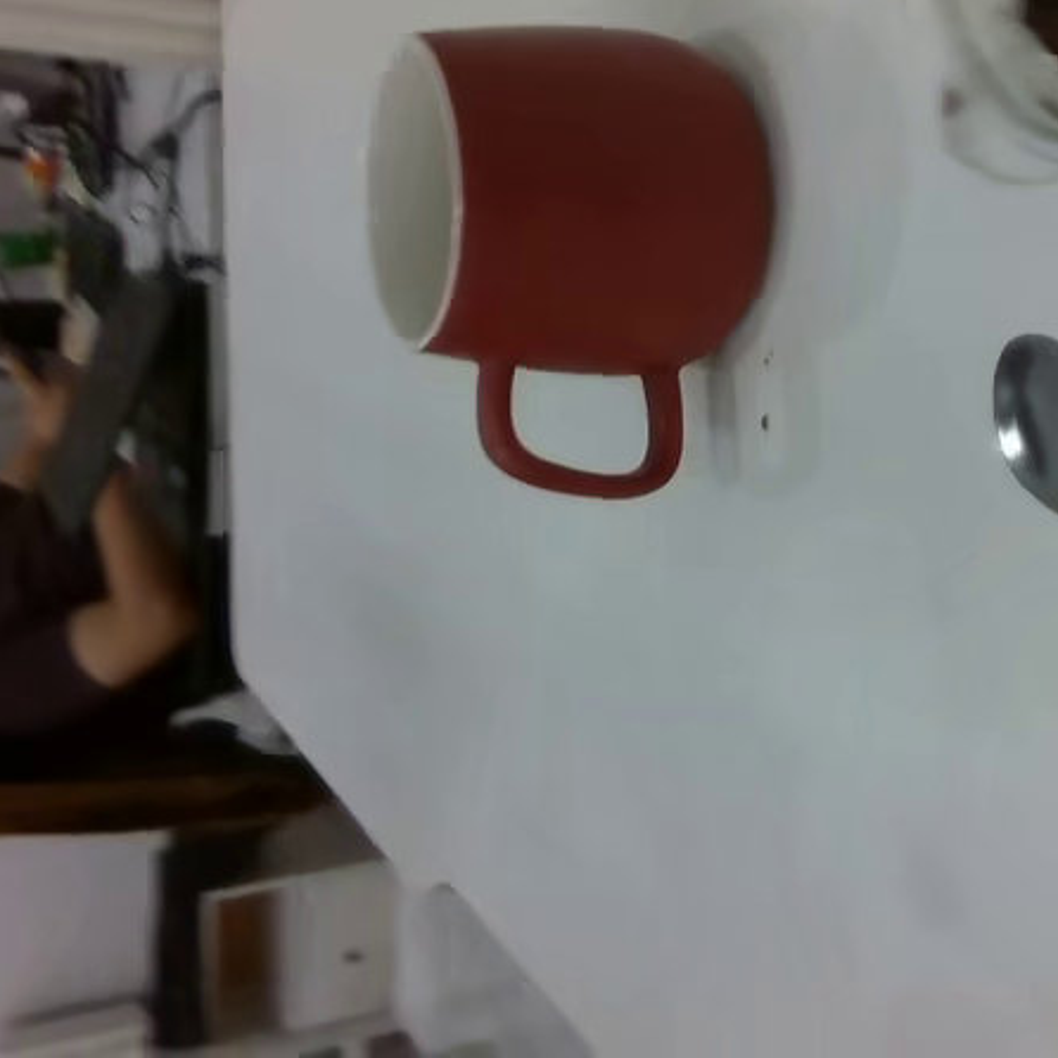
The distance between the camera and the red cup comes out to 0.346 meters.
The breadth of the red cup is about 0.109 meters.
